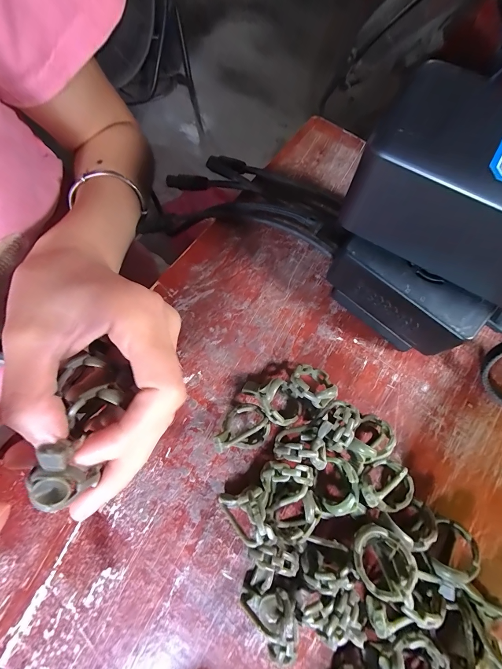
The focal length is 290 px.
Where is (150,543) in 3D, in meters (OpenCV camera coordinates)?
(-0.055, 0.115, 0.159)

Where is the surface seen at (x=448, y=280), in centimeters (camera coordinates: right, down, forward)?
(9.4, -2.6, 13.7)

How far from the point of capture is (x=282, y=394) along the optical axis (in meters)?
0.177

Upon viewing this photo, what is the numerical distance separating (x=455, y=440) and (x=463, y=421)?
0.012 m

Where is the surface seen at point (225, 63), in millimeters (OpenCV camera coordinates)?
(-123, -1291, 1375)

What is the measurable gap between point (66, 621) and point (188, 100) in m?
1.661

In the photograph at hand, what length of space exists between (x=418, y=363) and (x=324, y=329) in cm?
6.1

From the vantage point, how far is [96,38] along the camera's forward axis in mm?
165

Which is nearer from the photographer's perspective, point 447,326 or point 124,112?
point 447,326

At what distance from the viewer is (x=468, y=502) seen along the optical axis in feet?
0.522

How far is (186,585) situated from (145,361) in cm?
13.1

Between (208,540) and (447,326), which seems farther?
(208,540)

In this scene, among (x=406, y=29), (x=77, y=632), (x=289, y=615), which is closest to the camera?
(x=289, y=615)

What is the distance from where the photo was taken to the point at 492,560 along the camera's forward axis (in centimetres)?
15.2

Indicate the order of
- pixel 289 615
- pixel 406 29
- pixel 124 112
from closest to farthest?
pixel 289 615
pixel 124 112
pixel 406 29

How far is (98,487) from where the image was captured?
0.113 meters

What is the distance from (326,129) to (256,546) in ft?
0.940

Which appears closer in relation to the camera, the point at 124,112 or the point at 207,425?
the point at 207,425

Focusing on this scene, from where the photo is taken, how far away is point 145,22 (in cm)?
108.2

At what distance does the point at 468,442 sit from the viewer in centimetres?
16.7

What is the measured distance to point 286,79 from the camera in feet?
4.330

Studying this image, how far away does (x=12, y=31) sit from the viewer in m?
0.146

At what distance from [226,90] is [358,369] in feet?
5.553
